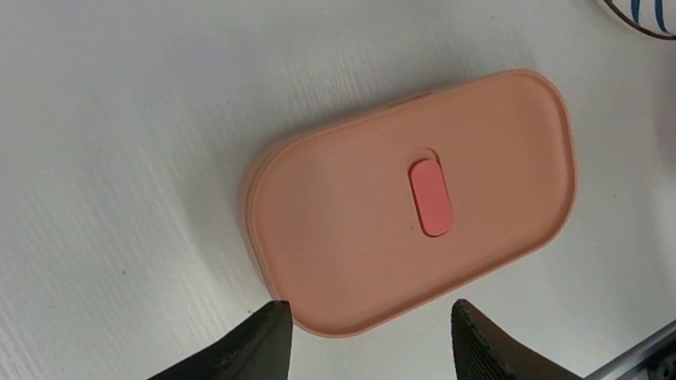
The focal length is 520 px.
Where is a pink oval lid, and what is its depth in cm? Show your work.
Pixel: (379, 211)
Edges: (385, 108), (446, 291)
Apparent span = √((446 − 385)² + (291 − 108)²) = 193 px
True span ≈ 10.2 cm
Depth = focal length × true span ÷ apparent span = 520 × 10.2 ÷ 193 = 27.5 cm
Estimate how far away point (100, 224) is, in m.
0.26
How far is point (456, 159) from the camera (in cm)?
27.2
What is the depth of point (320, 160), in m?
0.24
